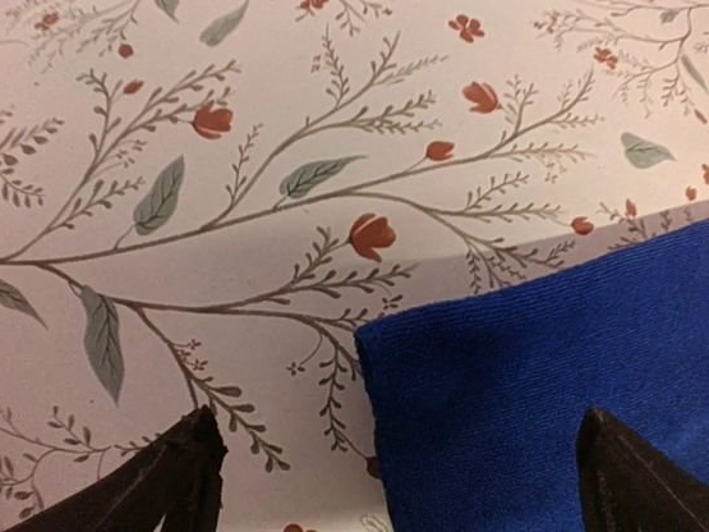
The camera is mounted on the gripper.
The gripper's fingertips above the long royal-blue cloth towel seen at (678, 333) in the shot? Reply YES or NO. NO
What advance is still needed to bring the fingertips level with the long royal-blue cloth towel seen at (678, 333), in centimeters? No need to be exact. 4 cm
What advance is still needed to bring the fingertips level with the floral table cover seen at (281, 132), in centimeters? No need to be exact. 9 cm
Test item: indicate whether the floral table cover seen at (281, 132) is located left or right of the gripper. left
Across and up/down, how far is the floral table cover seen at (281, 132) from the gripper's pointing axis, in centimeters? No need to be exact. left: 4 cm; up: 5 cm
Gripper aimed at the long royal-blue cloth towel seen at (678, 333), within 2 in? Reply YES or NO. NO
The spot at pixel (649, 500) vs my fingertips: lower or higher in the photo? lower
